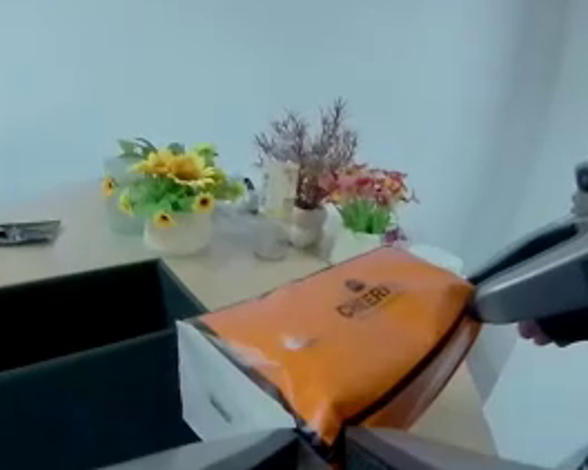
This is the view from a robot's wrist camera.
Measured from the camera, the spot at column 14, row 181 is 1.300 metres away.
From the camera's viewpoint, the farther of the spot at column 484, row 87 and the spot at column 121, row 116 is the spot at column 121, row 116.
The distance of the spot at column 121, row 116 from the spot at column 14, row 181 is about 0.704 metres.
